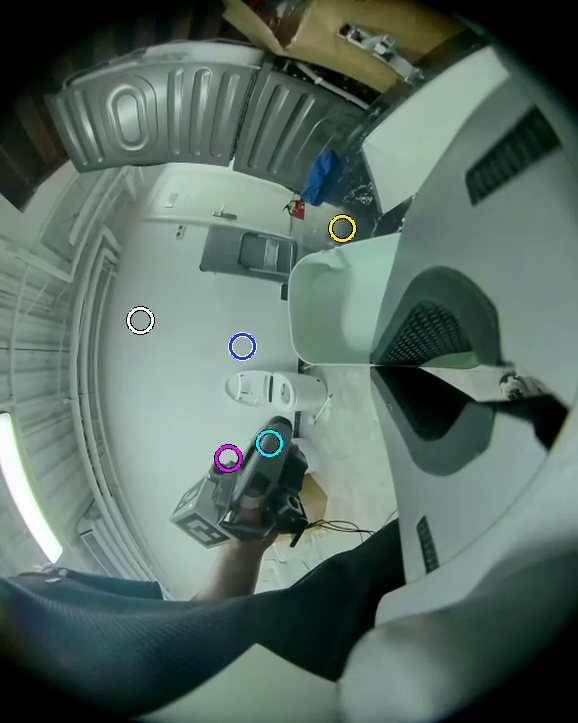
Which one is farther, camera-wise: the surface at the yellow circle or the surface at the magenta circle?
the surface at the magenta circle
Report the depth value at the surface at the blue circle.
6.4 ft
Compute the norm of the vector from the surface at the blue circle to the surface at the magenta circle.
4.5 ft
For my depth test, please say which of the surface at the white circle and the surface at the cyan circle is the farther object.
the surface at the white circle
